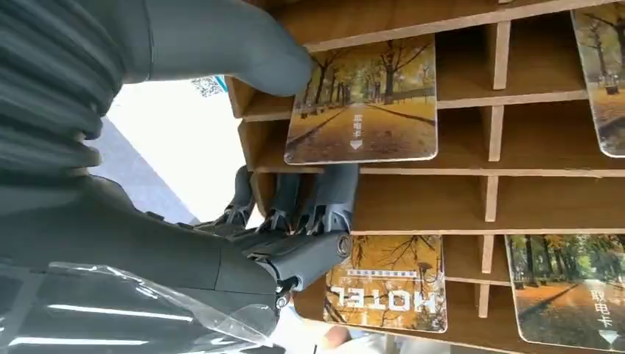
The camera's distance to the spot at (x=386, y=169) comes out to 5 inches.
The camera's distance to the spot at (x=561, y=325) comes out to 5 inches.
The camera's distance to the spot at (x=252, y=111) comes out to 5 inches.
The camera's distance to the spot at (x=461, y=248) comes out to 5 inches.
